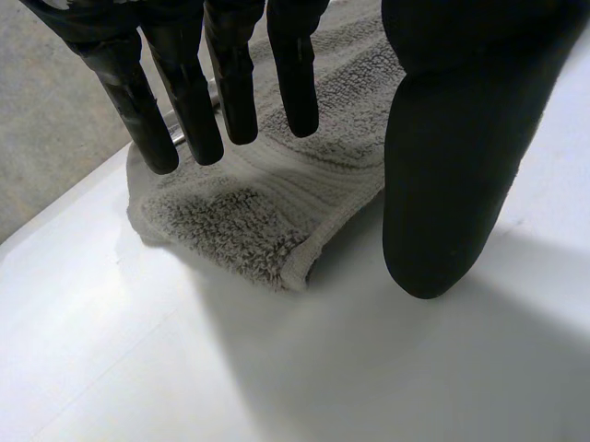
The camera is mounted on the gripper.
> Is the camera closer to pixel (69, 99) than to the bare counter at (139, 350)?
Nope.
